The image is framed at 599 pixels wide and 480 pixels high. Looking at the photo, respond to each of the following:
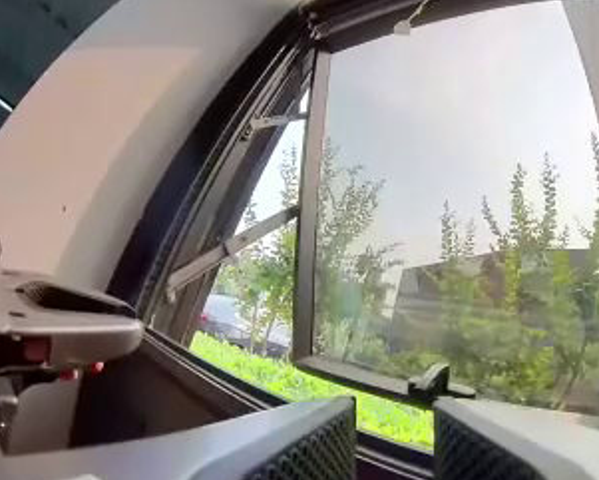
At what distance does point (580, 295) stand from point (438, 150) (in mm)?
351

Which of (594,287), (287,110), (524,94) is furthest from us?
(287,110)

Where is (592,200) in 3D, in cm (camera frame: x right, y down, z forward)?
(42.9, -6.9, 31.2)

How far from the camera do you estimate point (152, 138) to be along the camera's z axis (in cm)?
47.7

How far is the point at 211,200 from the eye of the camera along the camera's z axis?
533 mm

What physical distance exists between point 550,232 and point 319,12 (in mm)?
691

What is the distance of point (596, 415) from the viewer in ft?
0.89

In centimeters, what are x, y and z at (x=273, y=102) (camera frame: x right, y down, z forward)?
(-6.3, -28.5, 62.2)

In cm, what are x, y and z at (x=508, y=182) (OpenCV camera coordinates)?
(33.3, -10.1, 40.8)

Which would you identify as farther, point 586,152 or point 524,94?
point 524,94

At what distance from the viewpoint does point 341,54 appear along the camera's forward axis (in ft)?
2.24

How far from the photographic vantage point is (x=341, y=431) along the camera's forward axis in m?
0.09

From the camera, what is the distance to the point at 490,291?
1.368 ft

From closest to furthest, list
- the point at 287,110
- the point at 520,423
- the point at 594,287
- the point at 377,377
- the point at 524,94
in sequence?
the point at 520,423 → the point at 594,287 → the point at 524,94 → the point at 377,377 → the point at 287,110

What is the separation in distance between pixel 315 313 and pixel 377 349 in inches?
6.65

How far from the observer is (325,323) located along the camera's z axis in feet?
2.14

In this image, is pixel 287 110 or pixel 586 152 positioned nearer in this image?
pixel 586 152

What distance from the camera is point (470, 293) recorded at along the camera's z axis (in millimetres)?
440

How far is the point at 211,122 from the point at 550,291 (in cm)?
63.3

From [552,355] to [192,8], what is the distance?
2.794 ft

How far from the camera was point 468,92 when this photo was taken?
46.3 centimetres

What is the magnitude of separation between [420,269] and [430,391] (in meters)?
0.22

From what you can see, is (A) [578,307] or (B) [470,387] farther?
(B) [470,387]
